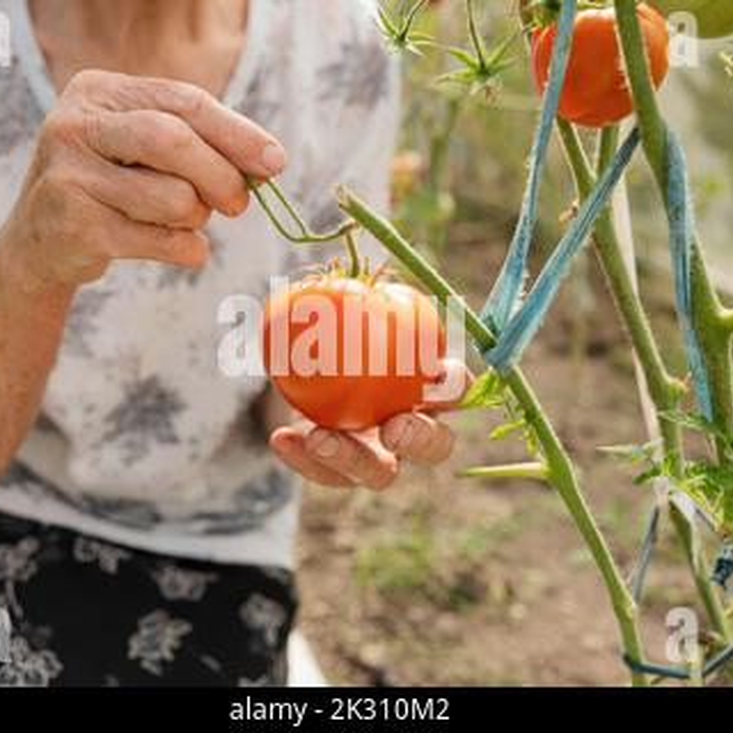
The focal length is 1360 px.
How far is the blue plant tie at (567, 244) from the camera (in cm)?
60.0
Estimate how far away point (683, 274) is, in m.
0.613
